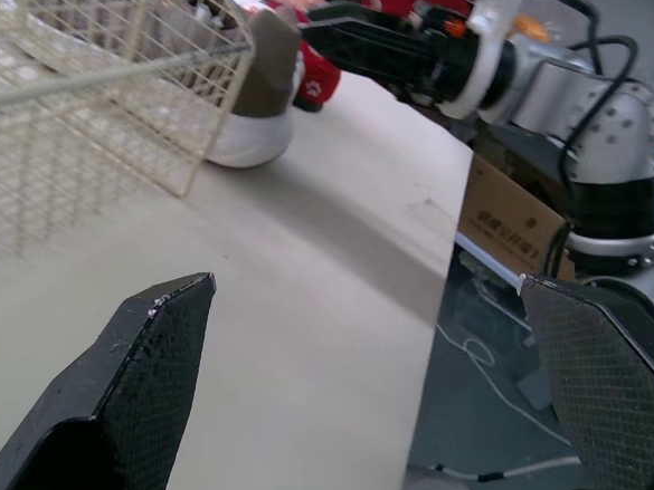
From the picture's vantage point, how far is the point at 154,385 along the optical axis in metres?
0.069

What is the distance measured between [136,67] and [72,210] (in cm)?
10.0

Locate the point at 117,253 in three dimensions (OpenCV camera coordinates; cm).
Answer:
(-11.0, 0.5, 23.0)

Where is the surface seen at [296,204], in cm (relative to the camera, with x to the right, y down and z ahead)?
(-2.4, -3.2, 34.8)

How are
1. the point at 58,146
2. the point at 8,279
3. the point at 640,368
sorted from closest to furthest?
the point at 640,368, the point at 8,279, the point at 58,146

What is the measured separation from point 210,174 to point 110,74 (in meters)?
0.154

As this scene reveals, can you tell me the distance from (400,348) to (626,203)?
0.610 ft

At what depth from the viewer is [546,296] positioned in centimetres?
8.8

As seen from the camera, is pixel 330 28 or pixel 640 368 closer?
pixel 640 368

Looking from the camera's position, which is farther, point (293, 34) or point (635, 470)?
point (293, 34)

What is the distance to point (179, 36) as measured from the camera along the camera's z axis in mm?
254

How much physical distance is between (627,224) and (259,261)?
0.256 metres

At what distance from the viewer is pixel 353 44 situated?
0.841 feet

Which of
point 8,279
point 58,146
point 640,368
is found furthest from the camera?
point 58,146

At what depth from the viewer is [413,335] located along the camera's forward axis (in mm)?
307

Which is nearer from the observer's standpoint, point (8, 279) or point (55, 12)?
point (8, 279)

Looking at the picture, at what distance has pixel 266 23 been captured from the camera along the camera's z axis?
0.940 ft

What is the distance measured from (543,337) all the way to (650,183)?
0.898ft

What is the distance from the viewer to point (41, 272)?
20.1 centimetres

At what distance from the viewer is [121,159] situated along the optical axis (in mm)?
282

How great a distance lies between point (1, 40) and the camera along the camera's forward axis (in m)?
0.285

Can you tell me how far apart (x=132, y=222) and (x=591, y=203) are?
0.308 m

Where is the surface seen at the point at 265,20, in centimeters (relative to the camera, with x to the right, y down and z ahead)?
(-4.0, -14.6, 28.6)
